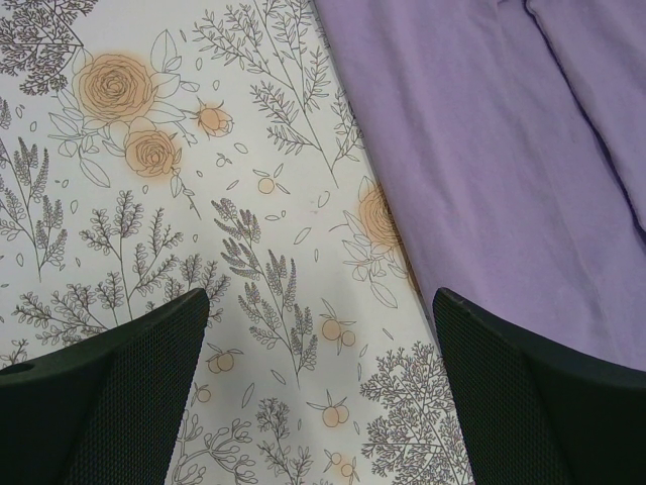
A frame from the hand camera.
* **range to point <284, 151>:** 228 millimetres.
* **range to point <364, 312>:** 227 millimetres.
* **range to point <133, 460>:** 92 millimetres.
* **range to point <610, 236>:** 253 millimetres.
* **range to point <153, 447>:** 102 millimetres.
